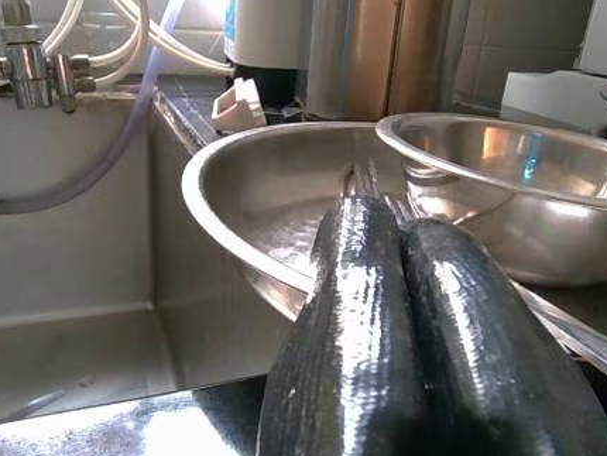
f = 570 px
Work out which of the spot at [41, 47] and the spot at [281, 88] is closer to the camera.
spot at [41, 47]

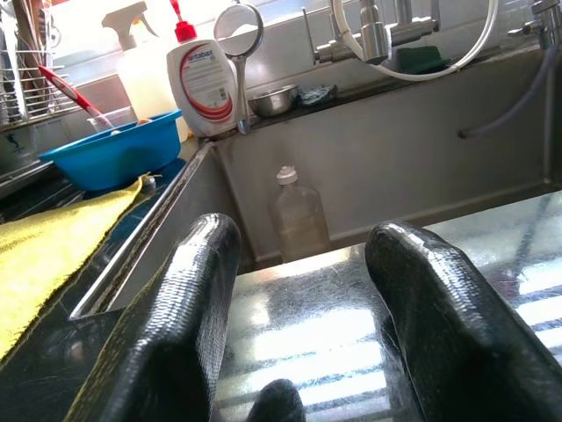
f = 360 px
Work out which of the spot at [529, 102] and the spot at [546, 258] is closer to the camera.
spot at [546, 258]

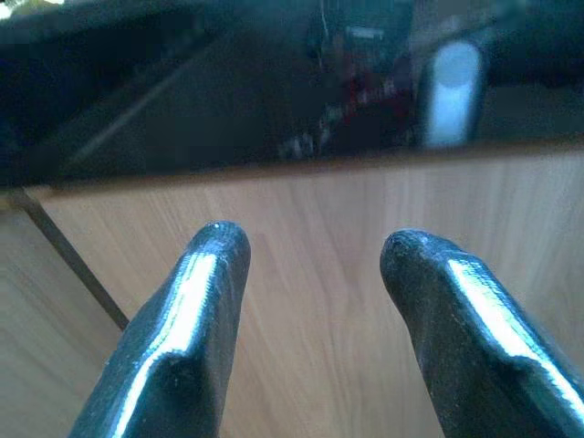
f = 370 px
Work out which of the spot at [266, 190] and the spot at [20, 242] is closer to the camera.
spot at [266, 190]

